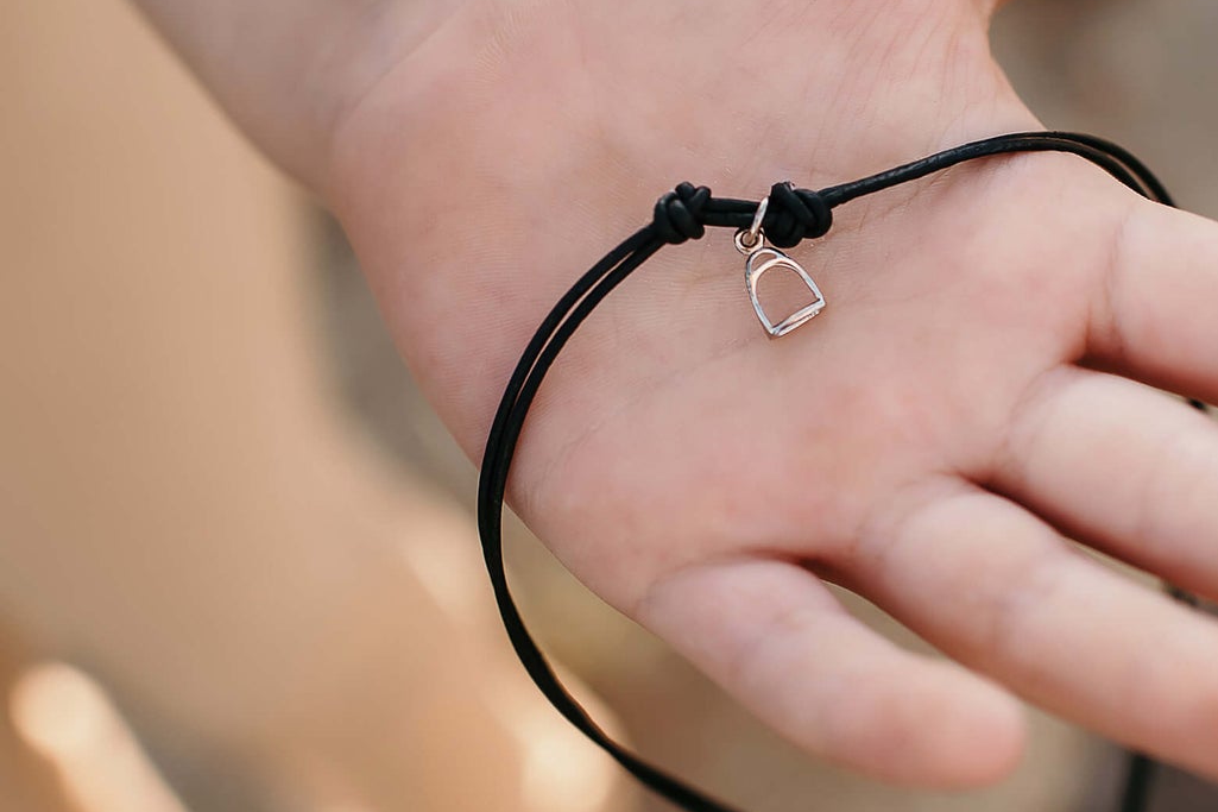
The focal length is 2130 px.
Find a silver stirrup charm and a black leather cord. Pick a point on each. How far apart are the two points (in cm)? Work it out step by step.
Silver stirrup charm: pixel (768, 263), depth: about 20.5 cm
Black leather cord: pixel (786, 232), depth: about 19.2 cm
Offset in the image plane: about 0.3 cm
Depth offset = 20.5 - 19.2 = 1.3 cm
Total distance = sqrt(offset in the image plane^2 + depth offset^2) = sqrt(0.3^2 + 1.3^2) = 1.3 cm
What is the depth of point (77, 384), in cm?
26.6
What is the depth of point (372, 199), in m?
0.217
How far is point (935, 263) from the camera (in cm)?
19.9
